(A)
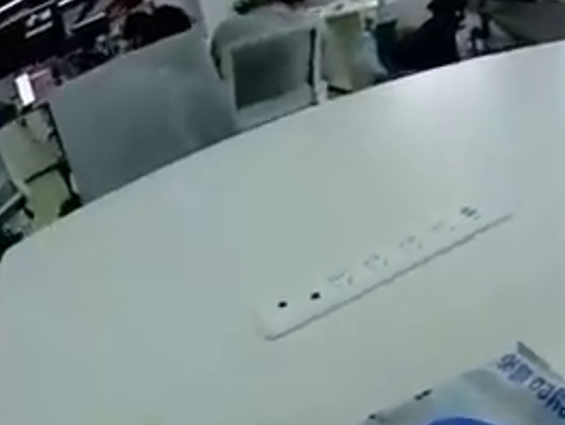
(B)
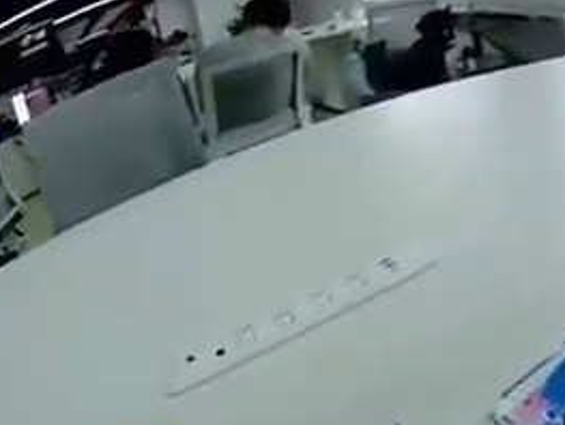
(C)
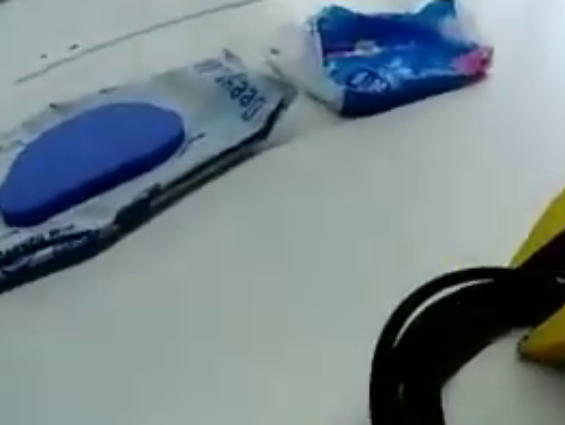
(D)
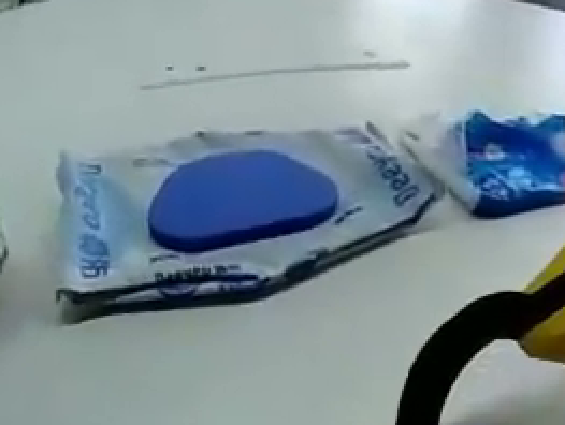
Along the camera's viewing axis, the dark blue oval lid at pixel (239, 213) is 9.8 inches out.
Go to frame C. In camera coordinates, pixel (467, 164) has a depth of 8.5 inches.
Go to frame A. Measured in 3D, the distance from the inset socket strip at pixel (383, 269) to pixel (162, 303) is 10.0 inches.
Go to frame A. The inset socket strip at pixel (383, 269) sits 17.4 inches from the camera.
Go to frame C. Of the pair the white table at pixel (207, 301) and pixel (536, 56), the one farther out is pixel (536, 56).
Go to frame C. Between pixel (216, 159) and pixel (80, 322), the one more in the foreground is pixel (80, 322).
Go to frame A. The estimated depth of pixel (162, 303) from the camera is 19.9 inches.
